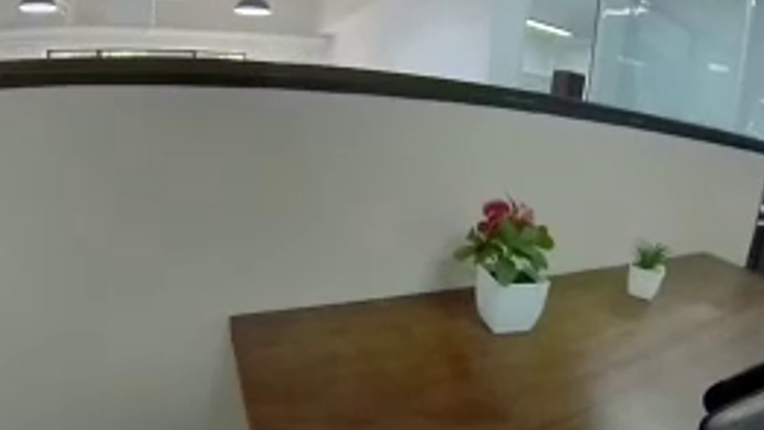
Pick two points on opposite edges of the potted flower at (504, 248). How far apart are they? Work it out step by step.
Real span ~ 14.6 cm
Edge pixels: (486, 206), (535, 322)
Apparent span = sqrt((535 - 486)**2 + (322 - 206)**2) = 126 px
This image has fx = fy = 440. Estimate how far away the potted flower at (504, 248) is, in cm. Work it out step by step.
Distance = focal length * real span / apparent span = 440 * 14.6 / 126 = 51.0 cm
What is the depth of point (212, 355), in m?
0.483
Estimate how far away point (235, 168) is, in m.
0.443
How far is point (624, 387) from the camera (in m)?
0.407
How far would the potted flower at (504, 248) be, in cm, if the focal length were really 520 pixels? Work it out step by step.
Distance = focal length * real span / apparent span = 520 * 14.6 / 126 = 60.3 cm
